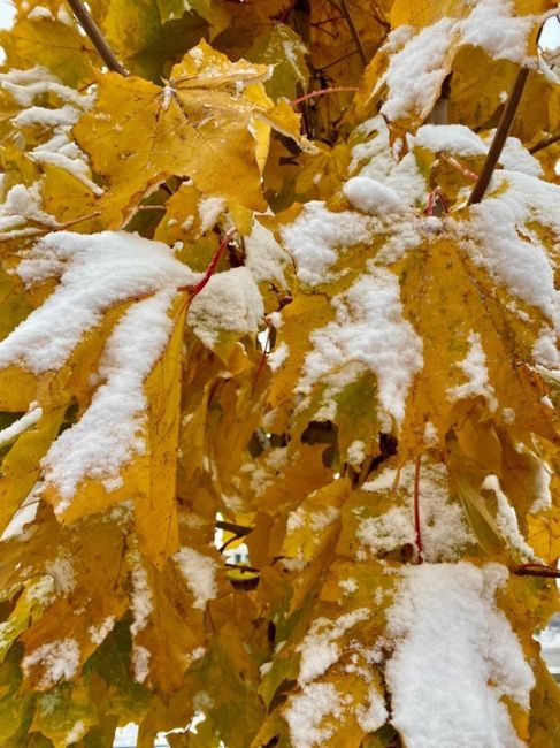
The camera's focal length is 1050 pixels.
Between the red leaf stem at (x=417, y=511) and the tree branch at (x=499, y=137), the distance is 23 centimeters.
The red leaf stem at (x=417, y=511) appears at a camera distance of 64 centimeters.
